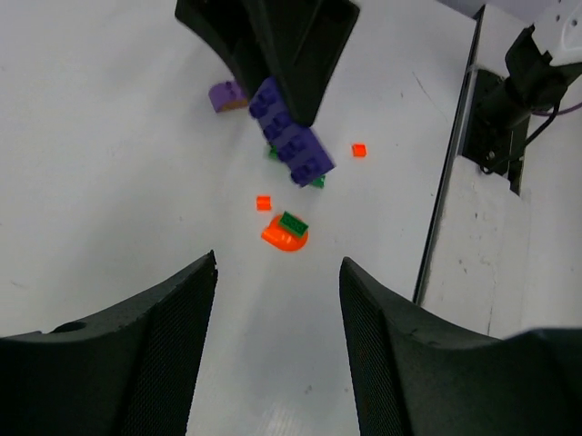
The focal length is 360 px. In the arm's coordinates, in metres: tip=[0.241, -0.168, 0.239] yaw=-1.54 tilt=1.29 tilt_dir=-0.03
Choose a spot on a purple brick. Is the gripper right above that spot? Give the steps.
Purple brick: pixel (291, 144)
Where the gripper would land: (235, 326)
Gap right in the image ≈ 0.012 m
Gap up in the image ≈ 0.080 m
Image right, in the arm's axes = (cos(yaw), sin(yaw)) = (cos(-1.54), sin(-1.54)) = (0.031, -1.000)
Image up, in the arm's axes = (-sin(yaw), cos(yaw)) = (1.000, 0.031)
Move = gap right * image right + gap up * image up = 0.012 * (0.031, -1.000) + 0.080 * (1.000, 0.031) = (0.080, -0.010) m
New position = tip + move = (0.241, -0.168) + (0.080, -0.010) = (0.321, -0.178) m
Distance to move = sqrt(0.080^2 + (-0.010)^2) = 0.081 m
Lined up (within 0.02 m)? 0.081 >= 0.02, so no
